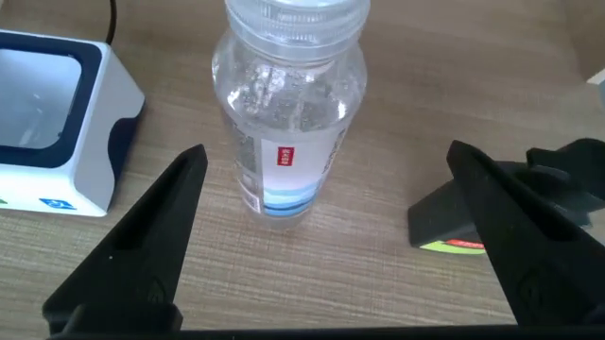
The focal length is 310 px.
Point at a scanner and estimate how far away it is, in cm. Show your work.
Pixel: (90, 175)
Opposite edges: (60, 212), (74, 40)
Size in pixels = √((74 - 60)² + (212 - 40)²) = 173 px
Actual size ≈ 11.9 cm
Depth = focal length × actual size / size in pixels = 310 × 11.9 / 173 = 21.3 cm
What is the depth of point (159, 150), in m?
0.256
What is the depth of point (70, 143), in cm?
18.9
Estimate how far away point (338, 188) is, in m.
0.265
